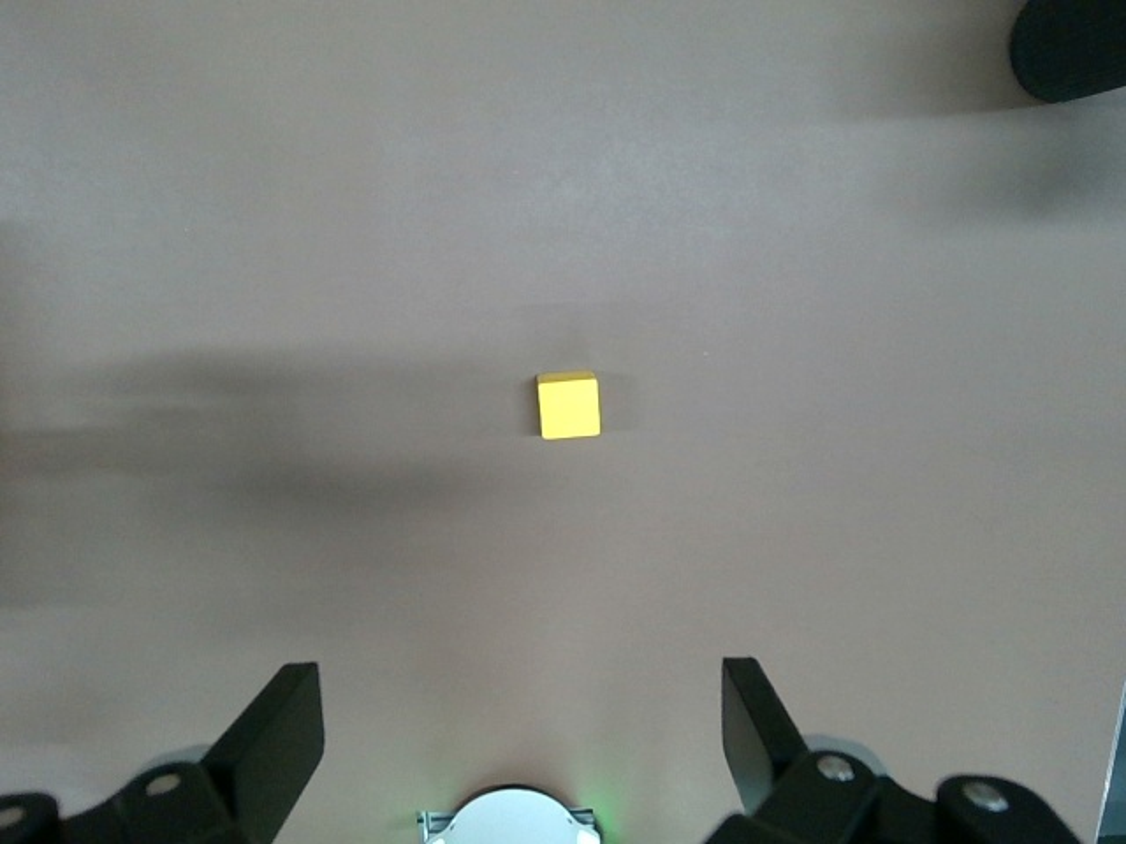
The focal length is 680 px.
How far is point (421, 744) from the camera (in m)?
0.702
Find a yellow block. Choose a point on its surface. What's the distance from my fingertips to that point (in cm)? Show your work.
Where the fingertips would meet: at (522, 672), depth ~ 16.4 cm
Yellow block: at (569, 414), depth ~ 57.5 cm
Ahead = object depth - fingertip depth = 57.5 - 16.4 = 41.1 cm
Right of the fingertips ~ 1.2 cm
Down from the fingertips ~ -6.9 cm
Total distance = sqrt(ahead**2 + right**2 + down**2) = sqrt(41.1**2 + 1.2**2 + (-6.9)**2) = 41.7 cm
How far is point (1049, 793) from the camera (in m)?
0.755
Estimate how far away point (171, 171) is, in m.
0.557
